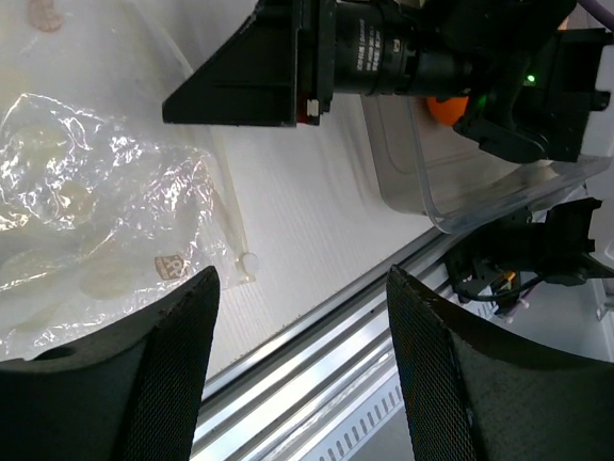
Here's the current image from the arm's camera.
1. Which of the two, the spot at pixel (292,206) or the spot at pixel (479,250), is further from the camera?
The spot at pixel (479,250)
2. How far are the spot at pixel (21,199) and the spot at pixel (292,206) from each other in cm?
About 20.4 cm
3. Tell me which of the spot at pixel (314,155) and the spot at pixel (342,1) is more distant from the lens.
The spot at pixel (314,155)
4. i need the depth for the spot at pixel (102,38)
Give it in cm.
About 28.4 cm
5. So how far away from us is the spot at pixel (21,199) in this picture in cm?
About 25.7 cm
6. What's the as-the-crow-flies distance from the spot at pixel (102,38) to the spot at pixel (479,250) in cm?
About 45.3 cm
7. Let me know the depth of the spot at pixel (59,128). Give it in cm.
About 26.9 cm
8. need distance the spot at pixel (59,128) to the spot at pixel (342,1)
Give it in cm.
About 19.7 cm
